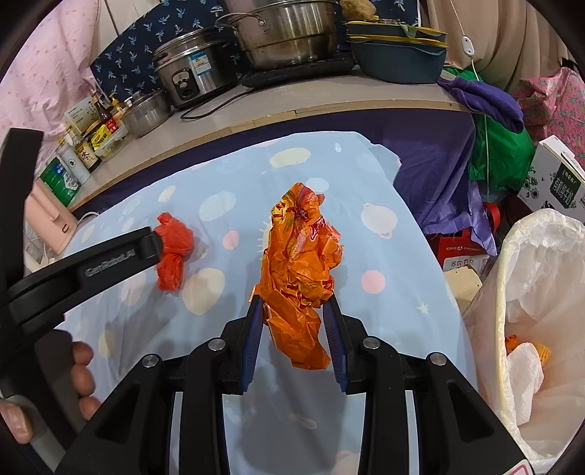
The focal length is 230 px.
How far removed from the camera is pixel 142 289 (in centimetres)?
20.7

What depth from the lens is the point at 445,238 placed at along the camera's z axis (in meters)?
0.545

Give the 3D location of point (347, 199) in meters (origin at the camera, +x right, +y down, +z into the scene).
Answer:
(0.053, -0.046, 0.216)

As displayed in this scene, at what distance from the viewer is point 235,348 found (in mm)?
76

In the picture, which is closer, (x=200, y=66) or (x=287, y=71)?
(x=287, y=71)

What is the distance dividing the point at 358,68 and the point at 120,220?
0.663 metres

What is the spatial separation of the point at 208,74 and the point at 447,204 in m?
0.817

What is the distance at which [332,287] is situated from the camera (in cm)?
10.9

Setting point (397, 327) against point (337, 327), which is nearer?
point (337, 327)

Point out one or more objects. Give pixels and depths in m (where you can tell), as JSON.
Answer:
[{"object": "white-lined trash bin", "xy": [540, 263]}, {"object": "crumpled orange plastic wrapper", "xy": [300, 270], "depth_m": 0.105}, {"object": "carton", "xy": [555, 179]}]

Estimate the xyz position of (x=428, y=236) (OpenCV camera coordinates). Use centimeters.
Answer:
(40.6, -2.6, 59.8)

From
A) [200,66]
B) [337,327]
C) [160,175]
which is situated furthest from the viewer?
[200,66]

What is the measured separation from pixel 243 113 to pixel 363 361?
1.447 ft

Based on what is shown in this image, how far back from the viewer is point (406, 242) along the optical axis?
180mm

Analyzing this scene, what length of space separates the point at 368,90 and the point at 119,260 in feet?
1.448

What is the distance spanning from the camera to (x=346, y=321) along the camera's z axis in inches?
3.62

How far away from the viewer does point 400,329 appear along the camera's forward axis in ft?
0.455

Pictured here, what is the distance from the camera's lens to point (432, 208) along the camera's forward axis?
22.29 inches
